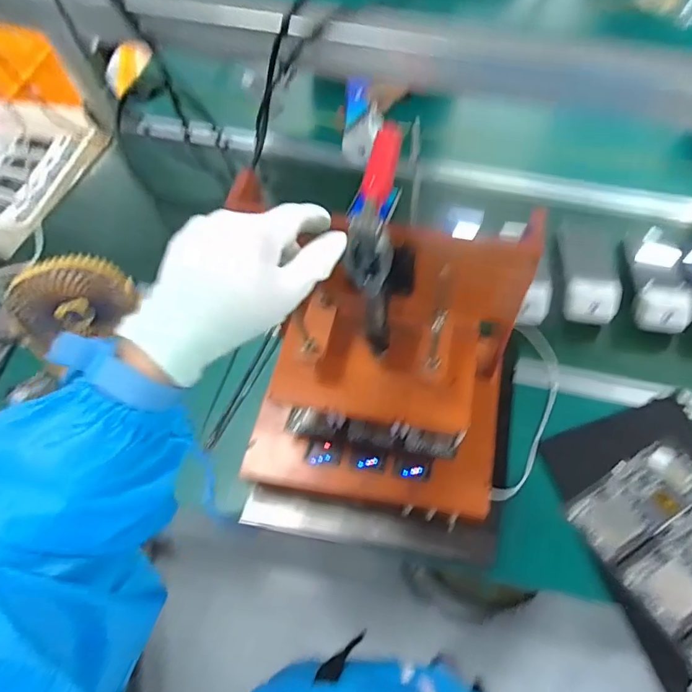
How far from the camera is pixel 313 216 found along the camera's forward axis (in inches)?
13.57

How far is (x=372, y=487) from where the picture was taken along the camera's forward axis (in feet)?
1.98

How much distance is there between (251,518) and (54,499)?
420 mm

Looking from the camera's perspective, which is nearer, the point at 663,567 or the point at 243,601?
the point at 663,567

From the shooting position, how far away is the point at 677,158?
1067mm

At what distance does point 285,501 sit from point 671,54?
122.6cm

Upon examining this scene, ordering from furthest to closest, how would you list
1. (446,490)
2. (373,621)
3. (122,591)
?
(373,621)
(446,490)
(122,591)

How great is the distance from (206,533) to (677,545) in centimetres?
123.6

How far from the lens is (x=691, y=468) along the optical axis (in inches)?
18.44

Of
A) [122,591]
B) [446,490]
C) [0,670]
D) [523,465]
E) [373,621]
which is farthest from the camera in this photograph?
[373,621]

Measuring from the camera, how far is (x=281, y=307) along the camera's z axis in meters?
0.32

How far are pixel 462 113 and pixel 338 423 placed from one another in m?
1.10

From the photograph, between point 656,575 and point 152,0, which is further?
point 152,0

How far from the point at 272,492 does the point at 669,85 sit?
1223 mm

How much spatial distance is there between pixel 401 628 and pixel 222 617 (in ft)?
1.70

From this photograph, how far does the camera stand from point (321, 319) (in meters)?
0.52

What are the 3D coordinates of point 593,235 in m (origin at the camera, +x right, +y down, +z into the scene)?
(0.474, -0.212, 0.842)

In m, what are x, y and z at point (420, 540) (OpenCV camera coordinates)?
(0.103, 0.261, 0.612)

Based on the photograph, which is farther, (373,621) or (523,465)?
(373,621)

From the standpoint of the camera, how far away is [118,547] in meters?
0.30

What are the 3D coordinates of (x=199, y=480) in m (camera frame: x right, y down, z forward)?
(-0.394, 0.374, 1.357)

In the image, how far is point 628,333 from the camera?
2.477 feet

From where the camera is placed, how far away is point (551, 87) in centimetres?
116.7
